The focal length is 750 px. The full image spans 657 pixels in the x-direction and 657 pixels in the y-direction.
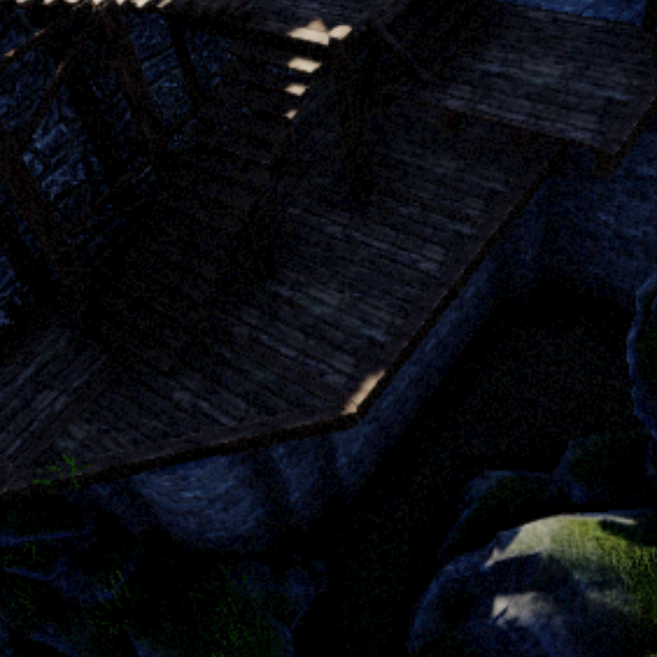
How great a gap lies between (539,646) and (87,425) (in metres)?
7.20

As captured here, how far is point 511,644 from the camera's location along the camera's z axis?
10988 mm

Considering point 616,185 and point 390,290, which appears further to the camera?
point 616,185

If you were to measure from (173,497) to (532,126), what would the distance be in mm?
7571

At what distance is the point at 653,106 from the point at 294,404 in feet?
21.5

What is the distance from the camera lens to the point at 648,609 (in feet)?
31.8

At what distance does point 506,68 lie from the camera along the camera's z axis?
1160 centimetres

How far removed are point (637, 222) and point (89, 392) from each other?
34.2 ft

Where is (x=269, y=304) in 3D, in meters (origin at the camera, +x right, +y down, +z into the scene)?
(-1.02, -0.42, 12.33)

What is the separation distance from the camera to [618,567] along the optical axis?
9.84 meters

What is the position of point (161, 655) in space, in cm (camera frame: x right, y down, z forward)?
(-267, 516, 1174)

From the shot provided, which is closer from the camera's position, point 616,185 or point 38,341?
point 38,341

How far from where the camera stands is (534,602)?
1051cm

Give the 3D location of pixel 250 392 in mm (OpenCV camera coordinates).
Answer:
(-1219, 960, 11297)

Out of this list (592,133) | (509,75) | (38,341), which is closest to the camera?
(592,133)

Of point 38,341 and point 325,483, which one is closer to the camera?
point 38,341

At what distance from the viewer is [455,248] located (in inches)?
495

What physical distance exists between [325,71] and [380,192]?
14.1 ft

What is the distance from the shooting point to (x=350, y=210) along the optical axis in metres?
13.5

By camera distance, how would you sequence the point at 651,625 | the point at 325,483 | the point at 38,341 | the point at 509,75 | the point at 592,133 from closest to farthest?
the point at 651,625 → the point at 592,133 → the point at 509,75 → the point at 38,341 → the point at 325,483

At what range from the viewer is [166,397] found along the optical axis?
11.4 metres

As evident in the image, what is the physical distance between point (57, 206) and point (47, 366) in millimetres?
2798

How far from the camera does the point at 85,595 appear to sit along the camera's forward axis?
41.4 ft
